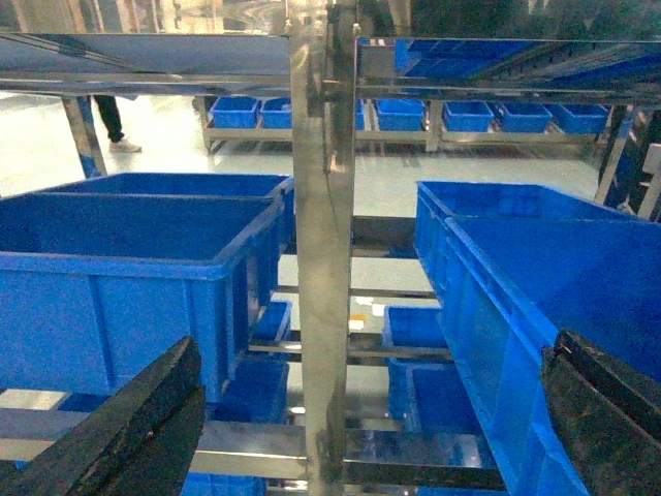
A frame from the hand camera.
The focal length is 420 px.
Prompt: The blue tray at pixel (108, 278): how far in front of the fingers, along the direction the hand points?
Response: 279mm

Prompt: My fingers vs the blue tray at pixel (108, 278): how far apart, left to right?
Response: left: 242mm

